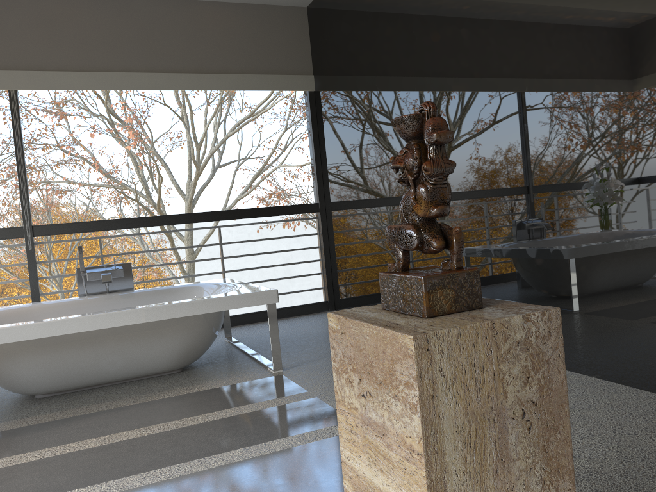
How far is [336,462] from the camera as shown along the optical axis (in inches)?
81.9

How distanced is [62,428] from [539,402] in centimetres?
256

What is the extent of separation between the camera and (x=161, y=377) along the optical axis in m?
3.62

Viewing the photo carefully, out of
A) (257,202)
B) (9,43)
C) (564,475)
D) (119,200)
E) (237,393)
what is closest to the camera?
(564,475)

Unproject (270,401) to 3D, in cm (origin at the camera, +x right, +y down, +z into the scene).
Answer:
(-29, 82, 288)

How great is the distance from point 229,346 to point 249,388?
1.25 meters

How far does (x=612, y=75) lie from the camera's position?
2.52m

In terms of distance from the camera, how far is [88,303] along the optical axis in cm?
409

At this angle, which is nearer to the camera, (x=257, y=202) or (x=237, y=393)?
(x=237, y=393)

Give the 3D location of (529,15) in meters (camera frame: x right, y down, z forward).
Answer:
(1.04, -1.16, 2.93)

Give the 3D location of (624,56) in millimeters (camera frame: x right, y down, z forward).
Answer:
(1280, -796, 2453)

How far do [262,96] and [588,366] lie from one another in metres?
5.91

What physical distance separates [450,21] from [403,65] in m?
0.60

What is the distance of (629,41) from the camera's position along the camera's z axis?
2.42 metres

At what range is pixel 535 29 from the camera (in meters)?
2.90

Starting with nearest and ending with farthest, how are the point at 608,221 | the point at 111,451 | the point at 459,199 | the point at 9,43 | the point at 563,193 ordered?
1. the point at 111,451
2. the point at 608,221
3. the point at 563,193
4. the point at 459,199
5. the point at 9,43

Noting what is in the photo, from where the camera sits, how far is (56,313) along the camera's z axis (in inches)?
157

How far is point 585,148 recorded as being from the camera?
8.81ft

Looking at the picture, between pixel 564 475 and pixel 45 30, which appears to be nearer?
pixel 564 475

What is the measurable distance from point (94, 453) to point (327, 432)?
3.24 ft

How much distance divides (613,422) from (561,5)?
1912mm

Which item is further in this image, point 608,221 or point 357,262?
point 357,262

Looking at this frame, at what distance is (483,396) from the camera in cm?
89
